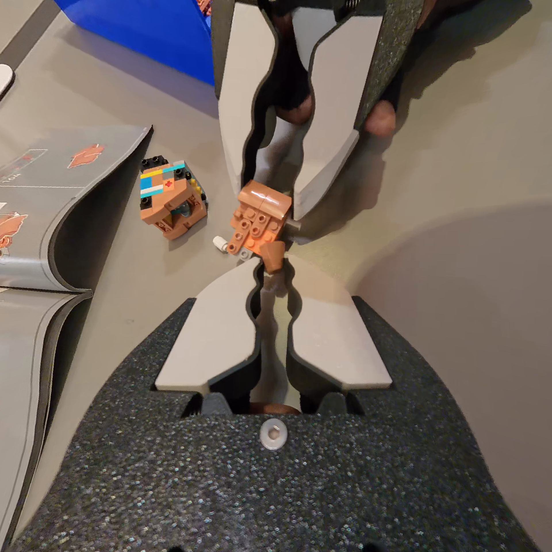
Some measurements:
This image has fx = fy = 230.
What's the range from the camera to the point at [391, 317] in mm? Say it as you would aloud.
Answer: one hundred forty-two millimetres
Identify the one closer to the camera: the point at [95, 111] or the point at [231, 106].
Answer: the point at [231, 106]
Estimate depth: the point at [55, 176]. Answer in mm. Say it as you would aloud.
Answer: one hundred eighty-five millimetres
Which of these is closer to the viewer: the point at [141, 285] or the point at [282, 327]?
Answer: the point at [282, 327]
